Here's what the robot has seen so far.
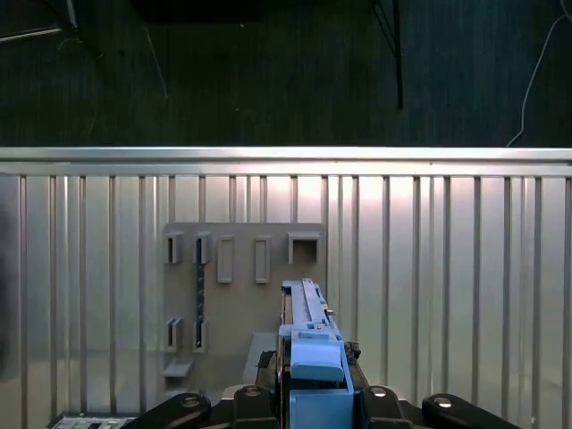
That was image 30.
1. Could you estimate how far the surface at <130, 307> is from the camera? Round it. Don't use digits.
Forty-six centimetres
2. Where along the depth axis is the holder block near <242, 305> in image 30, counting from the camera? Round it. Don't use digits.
Forty-five centimetres
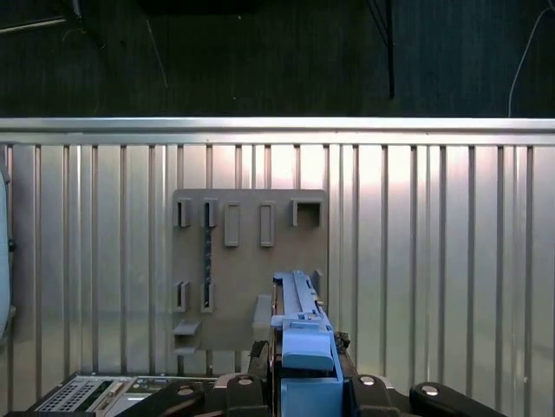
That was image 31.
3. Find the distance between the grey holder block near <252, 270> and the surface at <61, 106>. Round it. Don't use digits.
One hundred twenty-five centimetres
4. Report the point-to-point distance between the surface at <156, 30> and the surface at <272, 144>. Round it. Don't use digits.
One hundred twelve centimetres
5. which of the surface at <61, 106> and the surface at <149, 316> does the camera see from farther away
The surface at <61, 106>
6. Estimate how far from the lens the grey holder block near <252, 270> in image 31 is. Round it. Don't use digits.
Forty-six centimetres
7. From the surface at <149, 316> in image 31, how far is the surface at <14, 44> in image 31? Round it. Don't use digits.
One hundred forty centimetres
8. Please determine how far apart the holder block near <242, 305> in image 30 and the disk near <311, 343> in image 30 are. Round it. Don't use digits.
Thirty-three centimetres
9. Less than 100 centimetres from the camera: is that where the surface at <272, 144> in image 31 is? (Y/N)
Y
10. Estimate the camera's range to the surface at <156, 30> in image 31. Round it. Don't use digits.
One hundred twenty-nine centimetres
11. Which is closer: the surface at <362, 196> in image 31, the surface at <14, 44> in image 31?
The surface at <362, 196> in image 31
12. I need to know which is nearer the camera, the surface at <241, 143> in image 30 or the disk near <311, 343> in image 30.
The disk near <311, 343> in image 30
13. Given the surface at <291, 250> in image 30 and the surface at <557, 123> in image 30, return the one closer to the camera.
The surface at <291, 250> in image 30
